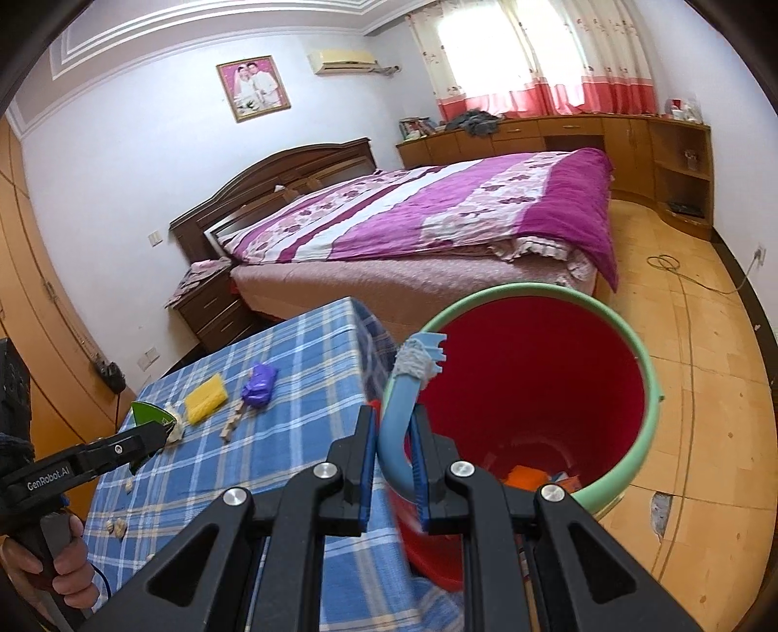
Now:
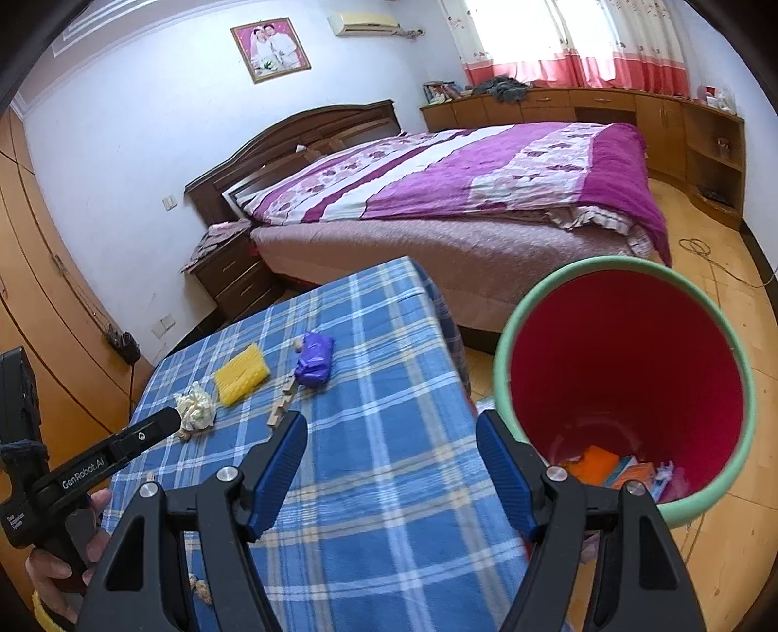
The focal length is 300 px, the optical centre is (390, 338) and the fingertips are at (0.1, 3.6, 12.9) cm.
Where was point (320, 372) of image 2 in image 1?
[261, 395]
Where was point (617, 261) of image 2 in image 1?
[521, 288]
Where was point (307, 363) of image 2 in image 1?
[251, 388]
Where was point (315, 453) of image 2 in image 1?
[251, 458]
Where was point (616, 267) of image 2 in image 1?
[522, 293]
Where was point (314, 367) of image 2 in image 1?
[257, 391]
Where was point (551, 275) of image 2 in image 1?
[458, 303]
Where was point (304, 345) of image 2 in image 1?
[253, 374]
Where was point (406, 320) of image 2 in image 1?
[334, 353]
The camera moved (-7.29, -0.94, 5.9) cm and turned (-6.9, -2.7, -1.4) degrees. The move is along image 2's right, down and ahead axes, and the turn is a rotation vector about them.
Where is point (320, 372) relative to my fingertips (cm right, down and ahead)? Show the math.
Match in image 1: (261, 395)
Lens distortion: too large to triangulate
Depth by eye: about 29.6 cm
Right of the camera: about -7.1 cm
Down from the camera: about 3.4 cm
From the fingertips = (right, down, depth) - fingertips = (-7.1, 3.4, 29.6) - (0.1, 3.6, 12.9) = (-7.2, -0.2, 16.7) cm
Between the fingers? no
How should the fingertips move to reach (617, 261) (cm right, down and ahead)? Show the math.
Match in image 1: (521, 288)
Lens distortion: too large to triangulate
Depth by eye: about 22.5 cm
Right of the camera: about 22.4 cm
Down from the camera: about -7.5 cm
From the fingertips = (right, down, depth) - fingertips = (22.4, -7.5, 22.5) - (0.1, 3.6, 12.9) = (22.3, -11.1, 9.6) cm
Between the fingers? no
